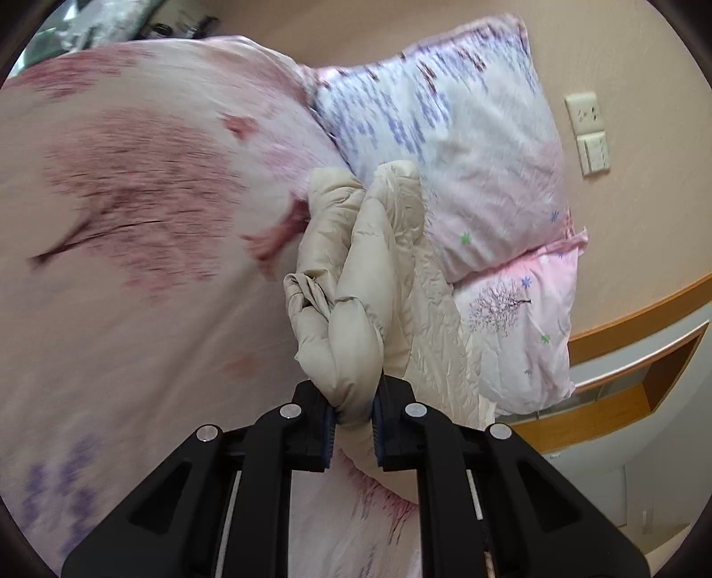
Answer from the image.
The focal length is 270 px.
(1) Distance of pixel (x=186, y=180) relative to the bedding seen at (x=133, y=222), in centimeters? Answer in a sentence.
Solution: The distance is about 4.9 cm.
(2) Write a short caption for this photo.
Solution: Gripper holding a cream padded item over a bed
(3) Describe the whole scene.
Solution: A black two-fingered gripper is pinching a cream-coloured, quilted padded item above a bed. The bed has pale pink bedding printed with trees, and two pillows with similar tree and flower patterns lie near the wall. Behind them are a beige wall with white electrical plates and a wood-trimmed piece of furniture.
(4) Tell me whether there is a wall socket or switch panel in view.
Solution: Yes, on the wall.
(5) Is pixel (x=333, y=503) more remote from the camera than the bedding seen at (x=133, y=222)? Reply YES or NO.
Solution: YES
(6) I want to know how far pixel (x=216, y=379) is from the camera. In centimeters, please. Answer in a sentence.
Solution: I'd say 12.5 cm.
